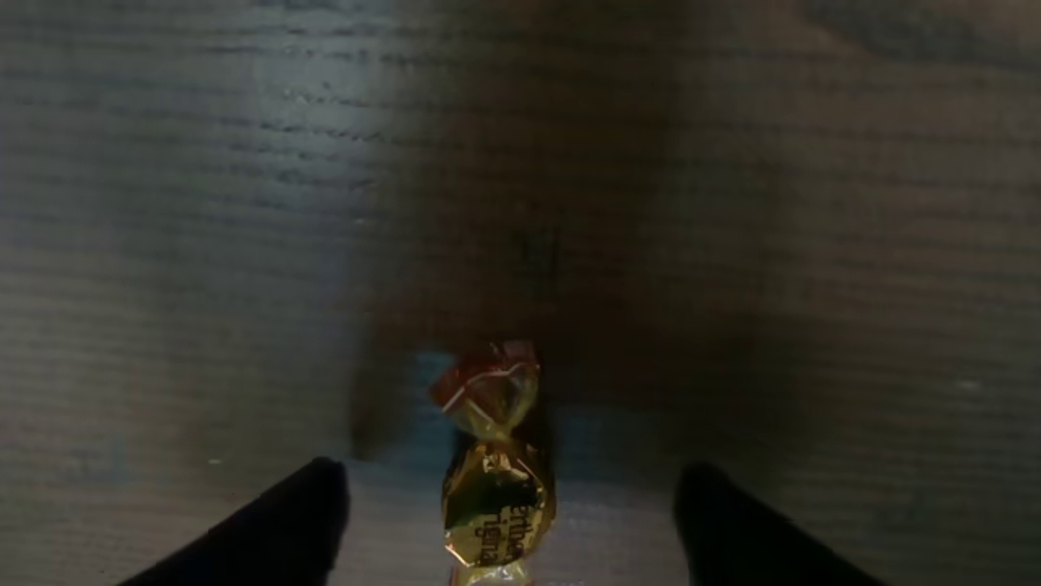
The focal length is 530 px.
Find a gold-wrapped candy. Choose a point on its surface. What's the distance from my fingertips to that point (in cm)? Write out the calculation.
Where the fingertips would meet: pixel (519, 462), depth ≈ 9.9 cm
Gold-wrapped candy: pixel (496, 497), depth ≈ 9.1 cm
Ahead = object depth − fingertip depth = 9.1 − 9.9 = -0.8 cm
Right of the fingertips ≈ -0.4 cm
Down from the fingertips ≈ 0.3 cm
Total distance = √(ahead² + right² + down²) = √((-0.8)² + (-0.4)² + 0.3²) = 0.9 cm
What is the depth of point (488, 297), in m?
0.094
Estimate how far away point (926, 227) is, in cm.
8.9
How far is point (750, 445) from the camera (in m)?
0.104
